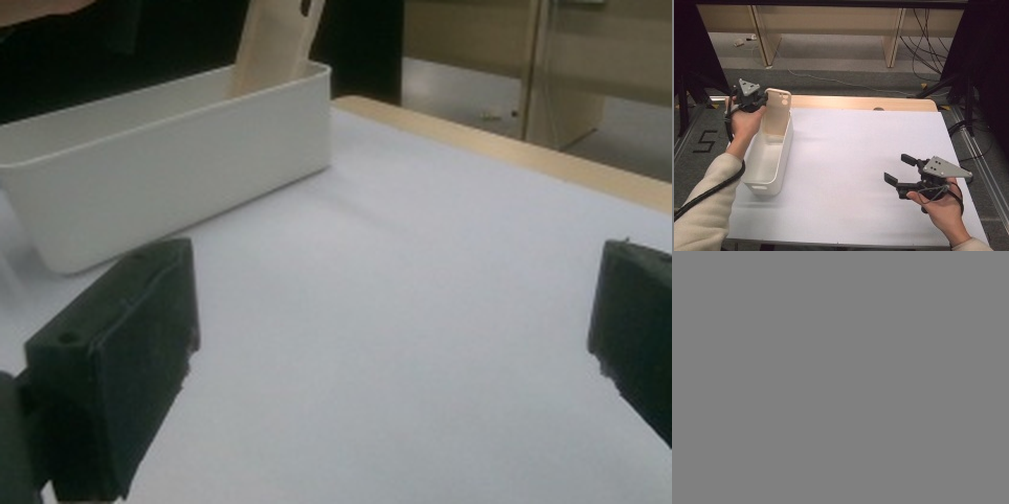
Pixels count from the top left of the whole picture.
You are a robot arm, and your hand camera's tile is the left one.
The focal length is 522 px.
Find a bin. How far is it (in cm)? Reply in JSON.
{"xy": [163, 154], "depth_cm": 38.0}
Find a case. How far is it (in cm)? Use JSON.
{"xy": [281, 22], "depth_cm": 45.7}
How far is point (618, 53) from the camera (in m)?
1.509
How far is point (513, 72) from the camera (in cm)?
174.3
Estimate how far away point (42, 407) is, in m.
0.062
